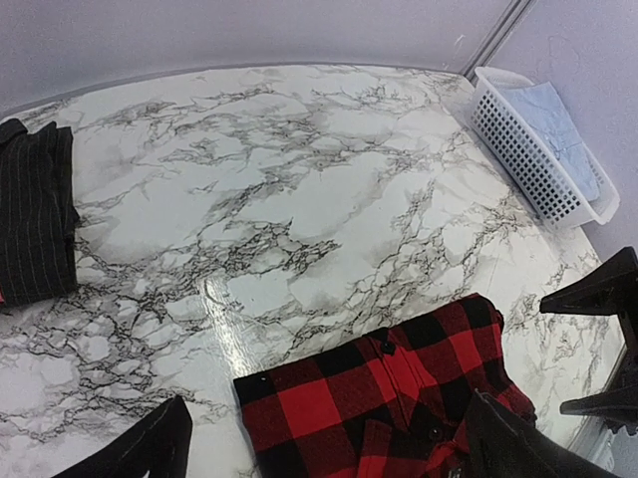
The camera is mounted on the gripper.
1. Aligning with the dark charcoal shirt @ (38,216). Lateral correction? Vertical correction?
0.260 meters left; 0.017 meters up.
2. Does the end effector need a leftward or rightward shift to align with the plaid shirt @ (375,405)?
Right.
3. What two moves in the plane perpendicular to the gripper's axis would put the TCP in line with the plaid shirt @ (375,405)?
0.037 meters right; 0.125 meters down.
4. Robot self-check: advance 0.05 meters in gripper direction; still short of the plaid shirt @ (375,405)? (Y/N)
Y.
